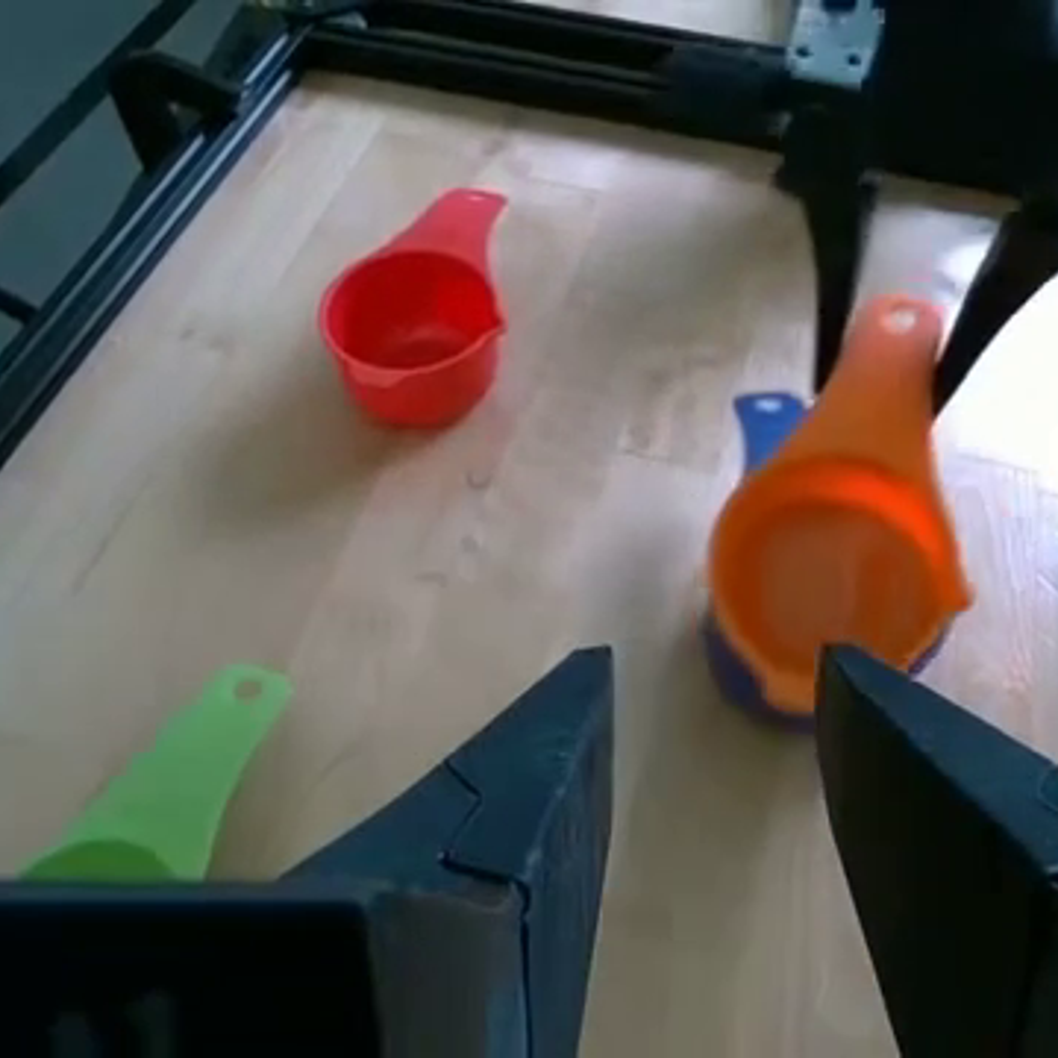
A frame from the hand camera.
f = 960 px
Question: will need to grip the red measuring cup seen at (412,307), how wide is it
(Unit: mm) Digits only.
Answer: 74

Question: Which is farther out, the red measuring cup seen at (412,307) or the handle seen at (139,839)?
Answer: red measuring cup

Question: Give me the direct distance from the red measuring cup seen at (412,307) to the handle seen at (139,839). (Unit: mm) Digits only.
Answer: 246

